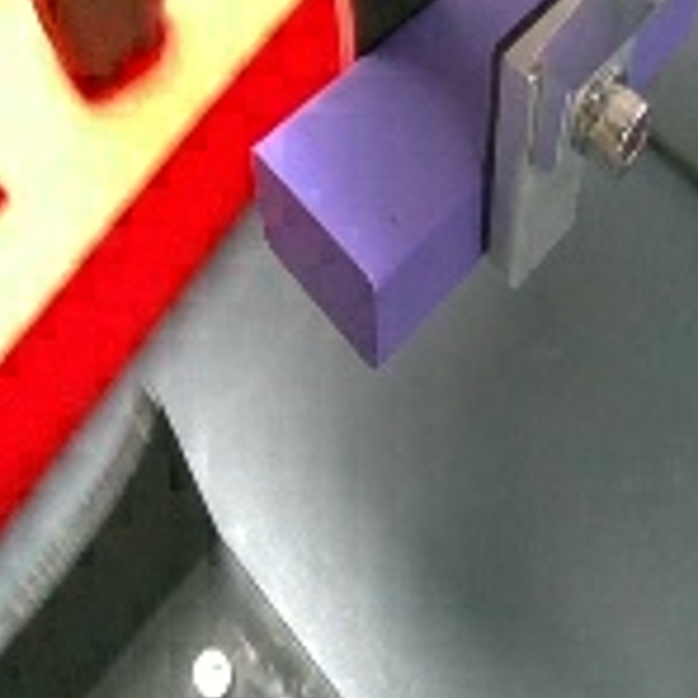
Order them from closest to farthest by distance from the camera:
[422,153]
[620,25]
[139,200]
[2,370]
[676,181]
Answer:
[620,25]
[422,153]
[2,370]
[139,200]
[676,181]

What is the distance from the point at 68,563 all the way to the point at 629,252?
21.2 centimetres

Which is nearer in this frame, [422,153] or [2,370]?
[422,153]

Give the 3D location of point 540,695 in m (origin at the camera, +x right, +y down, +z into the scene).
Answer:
(0.058, 0.079, 0.221)

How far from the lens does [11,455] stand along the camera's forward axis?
0.802 ft

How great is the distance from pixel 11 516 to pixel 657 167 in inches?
10.36

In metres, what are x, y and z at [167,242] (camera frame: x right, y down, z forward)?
(-0.064, -0.029, 0.269)

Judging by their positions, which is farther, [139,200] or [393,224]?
[139,200]

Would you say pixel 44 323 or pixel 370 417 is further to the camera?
pixel 370 417

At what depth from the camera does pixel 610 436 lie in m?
0.252

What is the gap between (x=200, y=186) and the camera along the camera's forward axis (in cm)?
27.1

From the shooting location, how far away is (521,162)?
0.389 feet

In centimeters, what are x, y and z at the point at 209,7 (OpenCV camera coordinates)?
(-5.2, -9.6, 27.7)

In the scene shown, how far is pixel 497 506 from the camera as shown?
0.805ft

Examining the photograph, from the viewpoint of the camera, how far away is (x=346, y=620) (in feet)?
0.772

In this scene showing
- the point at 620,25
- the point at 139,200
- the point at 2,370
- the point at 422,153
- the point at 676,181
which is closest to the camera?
the point at 620,25

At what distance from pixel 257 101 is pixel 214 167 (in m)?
0.026

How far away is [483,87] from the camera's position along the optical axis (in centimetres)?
13.7

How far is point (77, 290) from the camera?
0.241 m

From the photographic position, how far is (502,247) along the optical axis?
0.135 meters

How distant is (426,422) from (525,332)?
0.153ft

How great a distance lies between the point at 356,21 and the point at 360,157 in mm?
24

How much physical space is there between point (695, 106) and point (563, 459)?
12.6 centimetres
